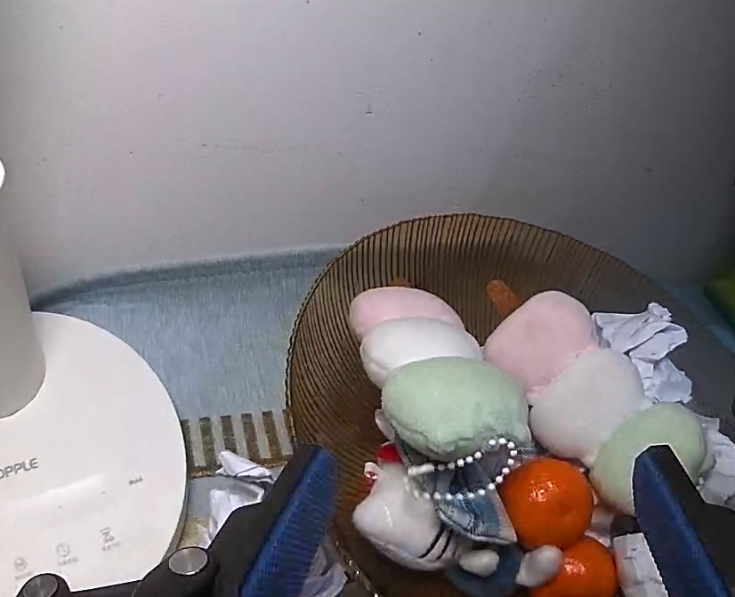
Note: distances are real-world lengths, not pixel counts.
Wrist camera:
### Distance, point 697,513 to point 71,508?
8.3 in.

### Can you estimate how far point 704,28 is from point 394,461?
12.2 in.

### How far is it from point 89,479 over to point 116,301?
4.2 in.

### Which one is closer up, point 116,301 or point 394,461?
Point 394,461.

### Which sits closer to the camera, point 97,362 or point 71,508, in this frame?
Point 71,508.

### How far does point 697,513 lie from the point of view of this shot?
3.0 in.

